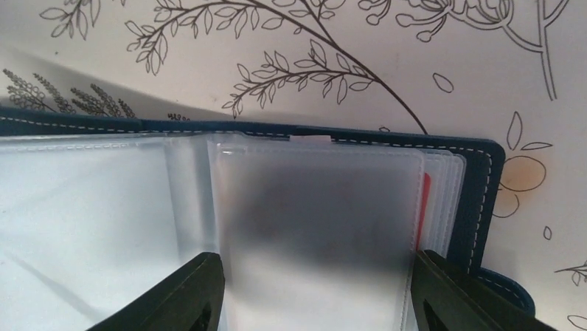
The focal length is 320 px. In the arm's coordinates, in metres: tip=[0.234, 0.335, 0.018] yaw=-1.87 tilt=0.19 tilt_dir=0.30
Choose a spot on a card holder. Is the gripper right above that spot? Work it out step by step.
Card holder: at (472, 164)
Spot straight below the gripper: (320, 269)
Error right in the picture ≈ 0.042 m
Error up in the picture ≈ 0.032 m
Picture right, in the arm's axes = (cos(yaw), sin(yaw)) = (cos(-1.87), sin(-1.87)) = (-0.295, -0.956)
Picture up, in the arm's axes = (-sin(yaw), cos(yaw)) = (0.956, -0.295)
Move = error right · picture right + error up · picture up = 0.042 · (-0.295, -0.956) + 0.032 · (0.956, -0.295) = (0.018, -0.050) m
Target = tip + move = (0.234, 0.335) + (0.018, -0.050) = (0.252, 0.285) m
Distance to move = √(0.018² + (-0.050)²) = 0.053 m
Lined up (within 0.02 m)? 0.053 ≥ 0.02, so no
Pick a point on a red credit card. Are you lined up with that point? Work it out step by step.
Red credit card: at (426, 176)
Spot straight below the gripper: (320, 269)
Error right in the picture ≈ 0.029 m
Error up in the picture ≈ 0.029 m
Picture right, in the arm's axes = (cos(yaw), sin(yaw)) = (cos(-1.87), sin(-1.87)) = (-0.295, -0.956)
Picture up, in the arm's axes = (-sin(yaw), cos(yaw)) = (0.956, -0.295)
Move = error right · picture right + error up · picture up = 0.029 · (-0.295, -0.956) + 0.029 · (0.956, -0.295) = (0.019, -0.036) m
Target = tip + move = (0.234, 0.335) + (0.019, -0.036) = (0.253, 0.299) m
Distance to move = √(0.019² + (-0.036)²) = 0.041 m
Lined up (within 0.02 m)? 0.041 ≥ 0.02, so no
